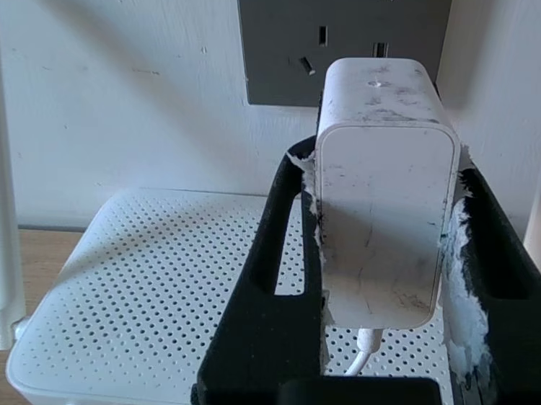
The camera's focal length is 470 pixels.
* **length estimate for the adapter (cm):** 7.0
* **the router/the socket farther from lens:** router
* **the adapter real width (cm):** 2.9
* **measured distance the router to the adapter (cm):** 17.5
